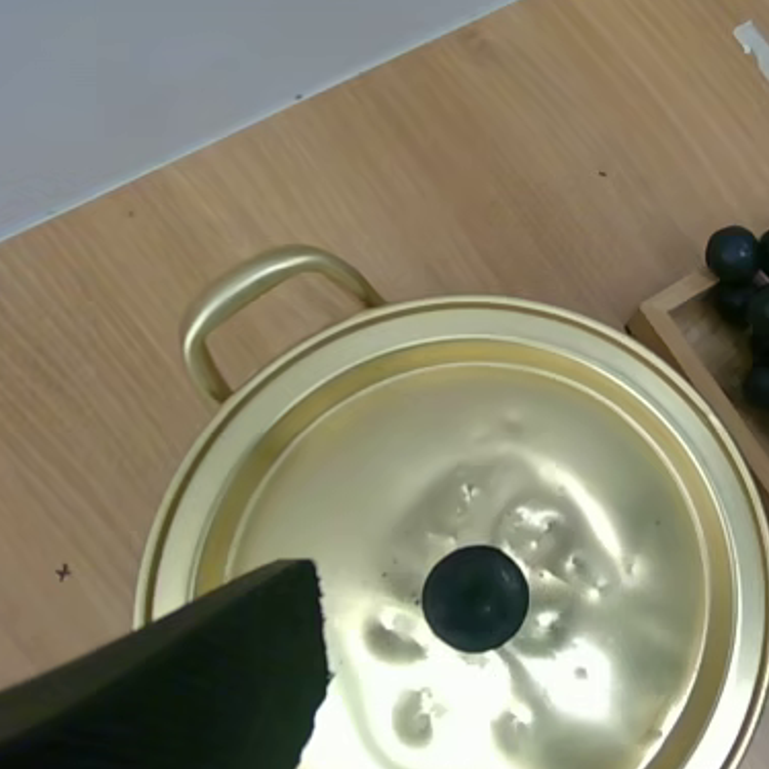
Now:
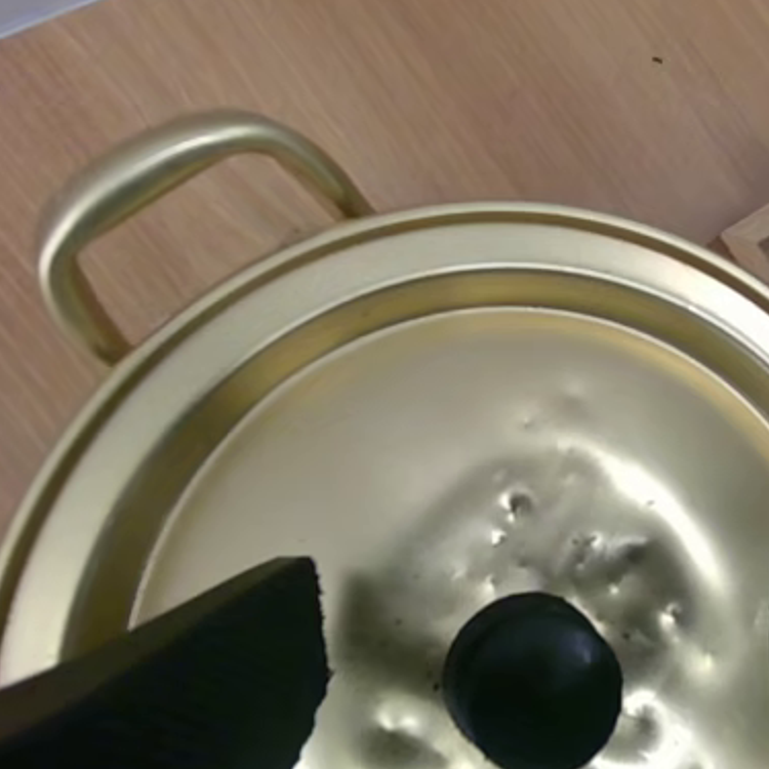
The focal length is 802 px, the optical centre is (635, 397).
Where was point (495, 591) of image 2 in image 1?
[455, 544]
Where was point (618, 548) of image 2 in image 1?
[538, 519]
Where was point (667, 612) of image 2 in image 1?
[570, 560]
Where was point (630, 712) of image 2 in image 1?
[542, 624]
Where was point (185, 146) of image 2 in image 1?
[267, 271]
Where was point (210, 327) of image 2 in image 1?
[280, 378]
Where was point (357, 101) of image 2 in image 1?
[379, 213]
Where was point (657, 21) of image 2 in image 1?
[602, 145]
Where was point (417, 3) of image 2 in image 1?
[423, 140]
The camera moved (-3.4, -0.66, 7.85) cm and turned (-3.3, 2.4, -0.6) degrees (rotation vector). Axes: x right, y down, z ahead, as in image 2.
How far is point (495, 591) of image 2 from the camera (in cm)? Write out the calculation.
Match in image 1: (455, 544)
Lens distortion: small
With the camera's turn undone = (455, 544) rotated by (3.3, -2.4, 0.6) degrees = (420, 496)
Shift in y = 496 − 591 = -95 px
Pixels from centre = 496 − 397 = 99 px
Depth = (focal length × move down − pixels from centre × move ahead) / shift = (802 × (-0.66) − 99 × 7.85) / (-95) = (-529.32 − 777.15) / (-95) = -1306.47 / (-95) = 13.8 cm
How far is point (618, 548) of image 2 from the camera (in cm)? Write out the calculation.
Match in image 1: (538, 519)
Lens distortion: small
With the camera's turn undone = (538, 519) rotated by (3.3, -2.4, 0.6) degrees = (503, 471)
Shift in x = 503 − 618 = -115 px
Pixels from centre = 503 − 635 = -132 px
Depth = (focal length × move right − pixels from centre × move ahead) / shift = (802 × (-3.4) − (-132) × 7.85) / (-115) = (-2726.8 − (-1036.2)) / (-115) = -1690.6 / (-115) = 14.7 cm
